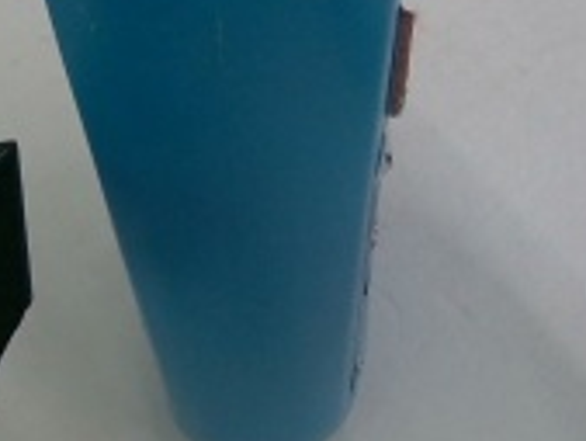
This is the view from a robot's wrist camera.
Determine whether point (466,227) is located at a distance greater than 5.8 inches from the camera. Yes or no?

Yes

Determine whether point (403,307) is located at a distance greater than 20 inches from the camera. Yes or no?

No

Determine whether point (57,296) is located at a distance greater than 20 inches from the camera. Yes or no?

No

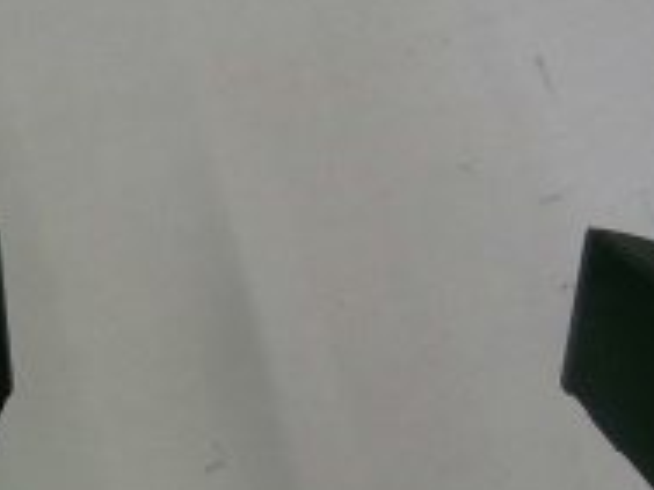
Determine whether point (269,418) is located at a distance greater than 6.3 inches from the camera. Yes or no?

Yes

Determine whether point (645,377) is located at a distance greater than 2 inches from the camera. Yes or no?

Yes

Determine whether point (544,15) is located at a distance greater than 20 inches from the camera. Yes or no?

No

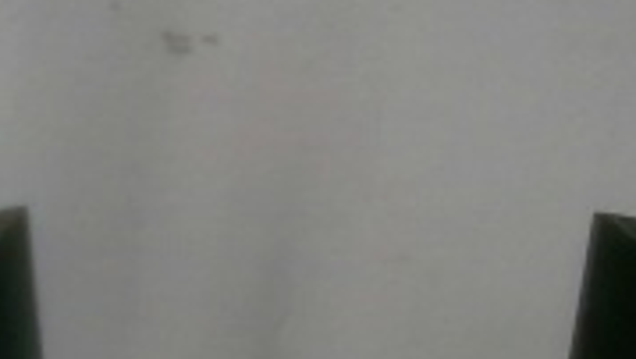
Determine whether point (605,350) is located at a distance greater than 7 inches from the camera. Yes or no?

No

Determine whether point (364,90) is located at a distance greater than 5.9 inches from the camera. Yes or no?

Yes

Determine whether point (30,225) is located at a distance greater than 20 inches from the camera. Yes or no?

No

